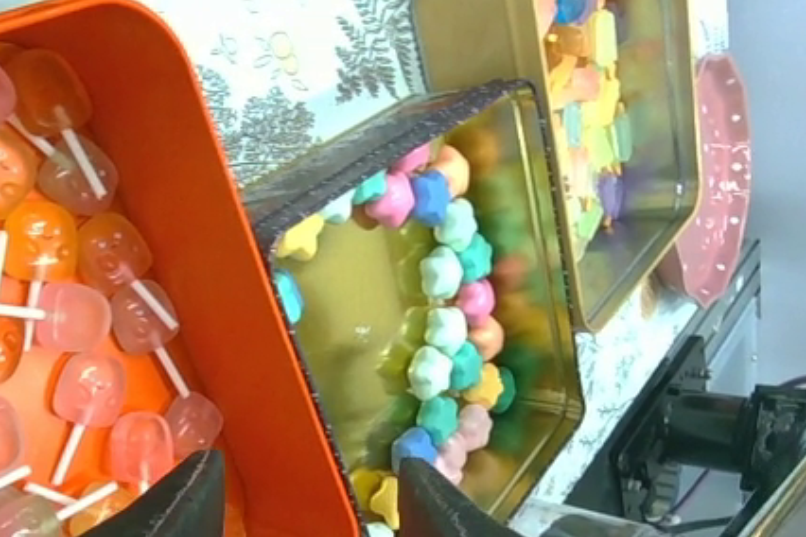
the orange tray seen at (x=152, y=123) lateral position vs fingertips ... left 4.2 cm
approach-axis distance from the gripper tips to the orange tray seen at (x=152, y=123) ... 9.4 cm
